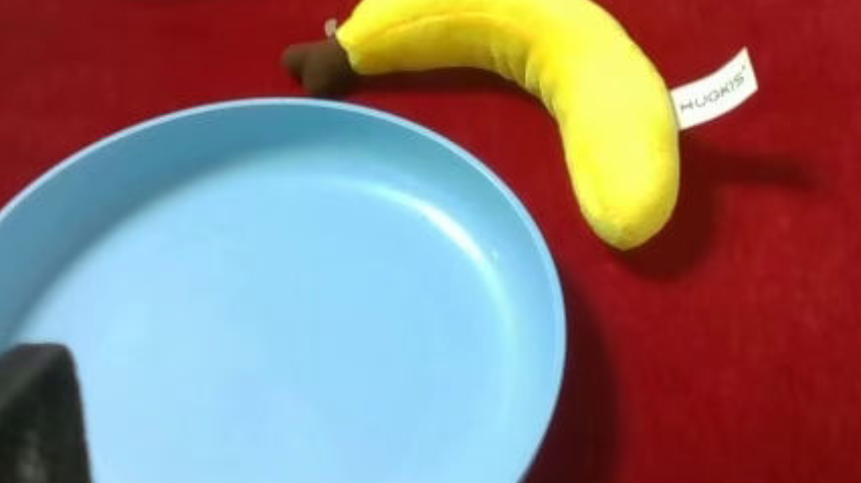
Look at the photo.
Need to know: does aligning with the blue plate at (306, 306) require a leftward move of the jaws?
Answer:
yes
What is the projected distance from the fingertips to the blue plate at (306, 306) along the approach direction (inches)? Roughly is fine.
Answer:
roughly 11 in
